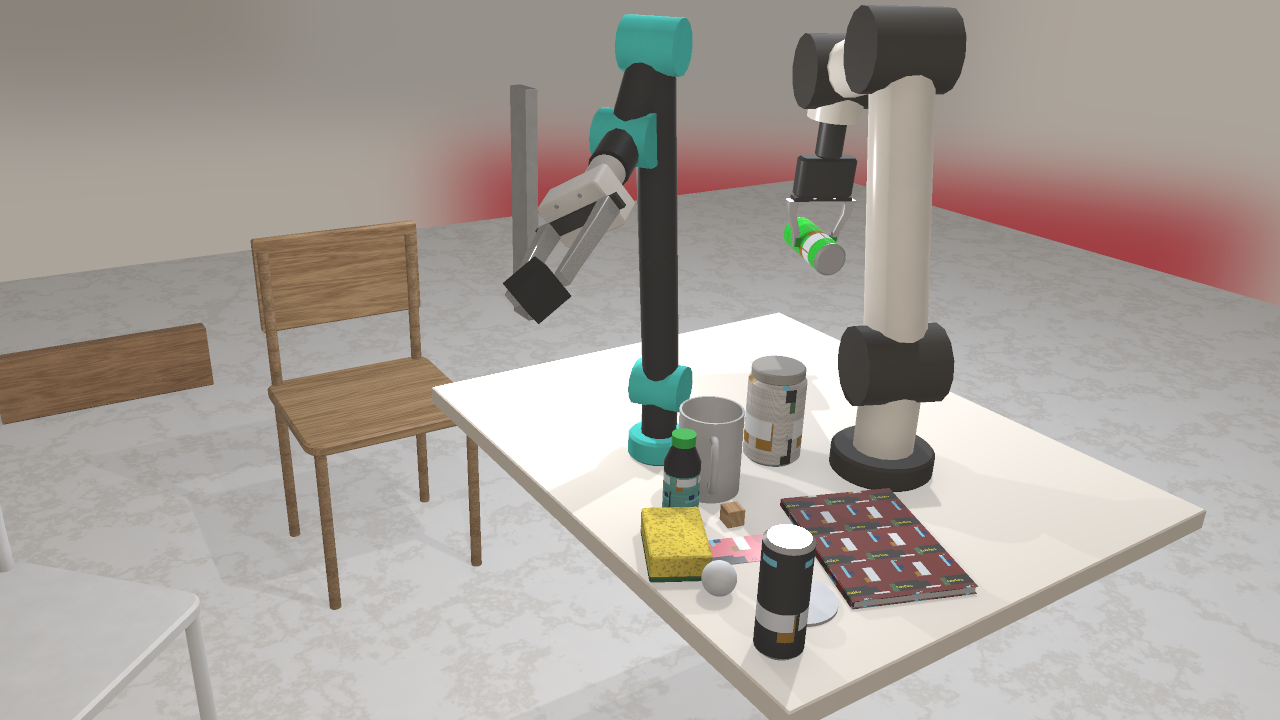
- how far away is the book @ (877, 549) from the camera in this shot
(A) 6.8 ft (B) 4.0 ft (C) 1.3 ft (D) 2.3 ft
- (B)
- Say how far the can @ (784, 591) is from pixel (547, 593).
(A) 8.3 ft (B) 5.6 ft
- (B)
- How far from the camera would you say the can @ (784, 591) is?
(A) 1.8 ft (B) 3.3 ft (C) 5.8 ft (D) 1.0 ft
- (B)
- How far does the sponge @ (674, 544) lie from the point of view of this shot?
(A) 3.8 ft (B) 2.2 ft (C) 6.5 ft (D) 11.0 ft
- (A)
